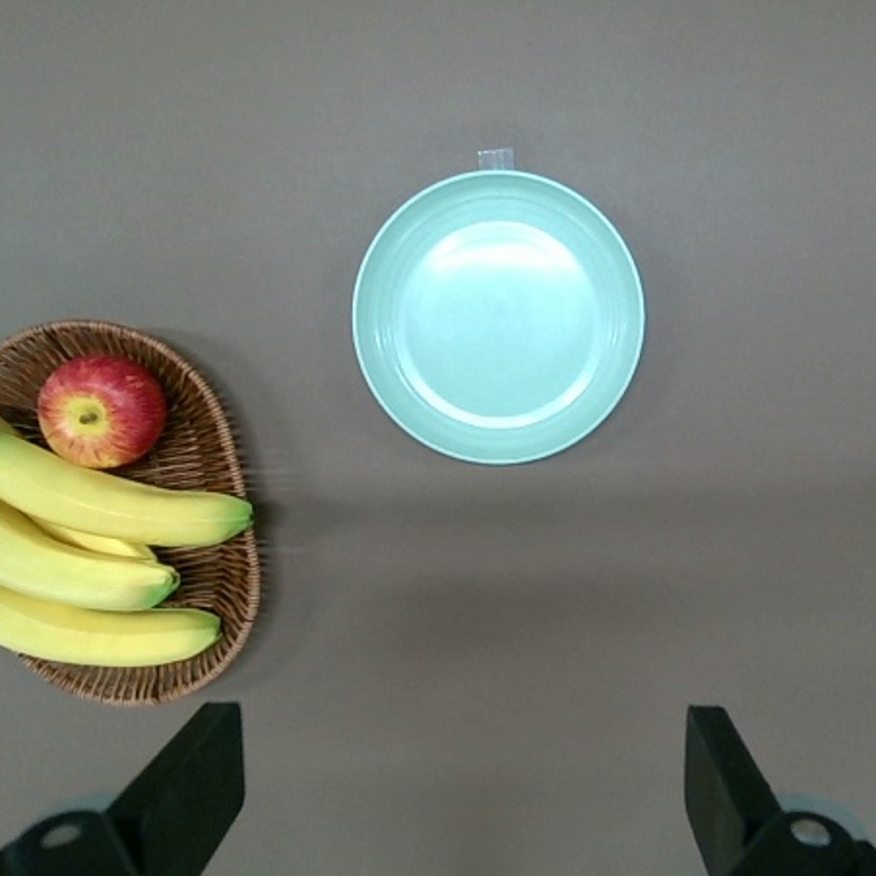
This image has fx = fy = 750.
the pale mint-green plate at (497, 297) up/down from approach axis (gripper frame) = up by 12.7cm
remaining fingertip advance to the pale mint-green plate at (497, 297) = 37.2cm
